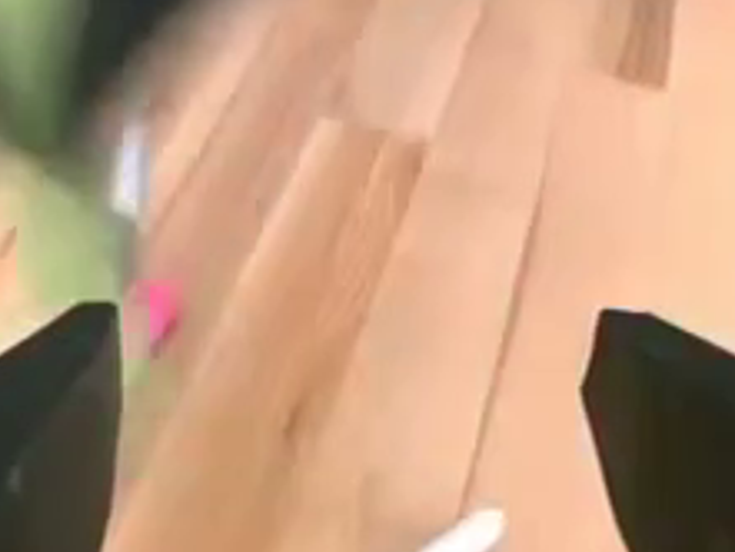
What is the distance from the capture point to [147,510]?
30.0 cm

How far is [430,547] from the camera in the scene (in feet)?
1.000

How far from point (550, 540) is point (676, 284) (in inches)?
4.76

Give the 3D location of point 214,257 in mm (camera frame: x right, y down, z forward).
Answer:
(-52, -7, 363)

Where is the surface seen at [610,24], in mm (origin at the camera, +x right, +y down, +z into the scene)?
(110, -116, 498)

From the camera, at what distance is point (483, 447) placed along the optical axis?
33.7 cm

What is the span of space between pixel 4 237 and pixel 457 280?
15.4 cm

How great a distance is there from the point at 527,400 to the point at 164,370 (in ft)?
0.375

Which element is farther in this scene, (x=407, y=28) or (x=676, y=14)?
(x=676, y=14)

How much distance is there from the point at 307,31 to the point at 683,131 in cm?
16.2

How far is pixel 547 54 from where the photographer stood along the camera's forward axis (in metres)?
0.473

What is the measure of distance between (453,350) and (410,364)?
17mm

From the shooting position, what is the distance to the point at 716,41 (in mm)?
506

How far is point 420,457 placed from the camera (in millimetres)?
329

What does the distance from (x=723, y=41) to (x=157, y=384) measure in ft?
1.061

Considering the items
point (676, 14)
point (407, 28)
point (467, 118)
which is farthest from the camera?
point (676, 14)

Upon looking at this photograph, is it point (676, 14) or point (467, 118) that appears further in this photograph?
point (676, 14)

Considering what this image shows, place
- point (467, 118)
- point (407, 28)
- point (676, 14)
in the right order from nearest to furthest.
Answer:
1. point (467, 118)
2. point (407, 28)
3. point (676, 14)

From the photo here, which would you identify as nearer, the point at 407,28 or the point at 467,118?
the point at 467,118

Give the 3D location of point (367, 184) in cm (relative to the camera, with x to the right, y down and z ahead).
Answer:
(-0.1, -3.4, 40.0)

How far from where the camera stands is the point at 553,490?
331mm

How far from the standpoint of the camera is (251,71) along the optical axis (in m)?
0.429

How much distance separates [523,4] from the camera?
1.626ft
